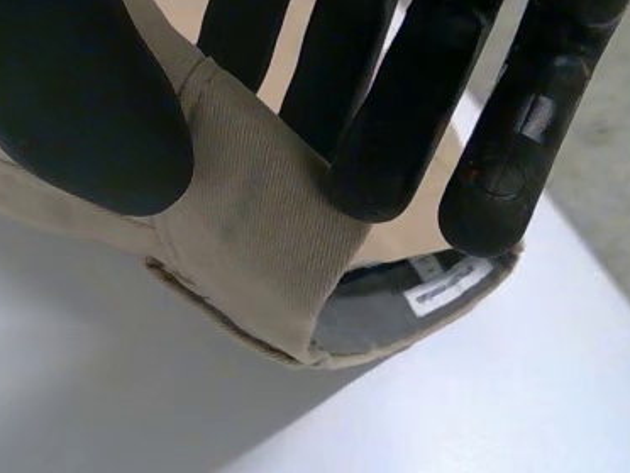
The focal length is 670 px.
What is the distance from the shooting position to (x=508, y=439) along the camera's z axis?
0.376 meters

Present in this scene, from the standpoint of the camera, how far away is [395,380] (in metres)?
0.342

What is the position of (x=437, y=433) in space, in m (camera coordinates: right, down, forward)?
(0.061, 0.099, 0.338)

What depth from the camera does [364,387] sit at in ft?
1.061

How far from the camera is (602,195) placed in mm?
663

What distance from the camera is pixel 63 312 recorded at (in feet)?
0.779

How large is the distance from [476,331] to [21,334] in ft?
0.945

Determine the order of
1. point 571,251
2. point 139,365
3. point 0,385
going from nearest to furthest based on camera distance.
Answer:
1. point 0,385
2. point 139,365
3. point 571,251

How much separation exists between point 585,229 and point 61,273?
563 millimetres

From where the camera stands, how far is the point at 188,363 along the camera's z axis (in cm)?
26.2

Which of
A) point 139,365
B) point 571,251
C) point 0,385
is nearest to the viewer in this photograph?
point 0,385

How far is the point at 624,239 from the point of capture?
0.659 m

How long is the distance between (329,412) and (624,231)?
0.470 meters

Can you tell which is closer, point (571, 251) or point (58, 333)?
point (58, 333)

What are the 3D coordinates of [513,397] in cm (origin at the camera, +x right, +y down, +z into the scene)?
(11.9, 9.7, 40.7)

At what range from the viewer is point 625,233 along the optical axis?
0.657 meters

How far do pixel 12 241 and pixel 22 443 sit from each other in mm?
76

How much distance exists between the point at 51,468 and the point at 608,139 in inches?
23.49

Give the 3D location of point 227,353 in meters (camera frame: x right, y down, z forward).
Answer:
(-0.037, 0.049, 0.279)

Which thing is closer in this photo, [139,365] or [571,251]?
[139,365]

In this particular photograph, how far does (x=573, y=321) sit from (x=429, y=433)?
0.256m

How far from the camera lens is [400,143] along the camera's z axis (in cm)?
11.9
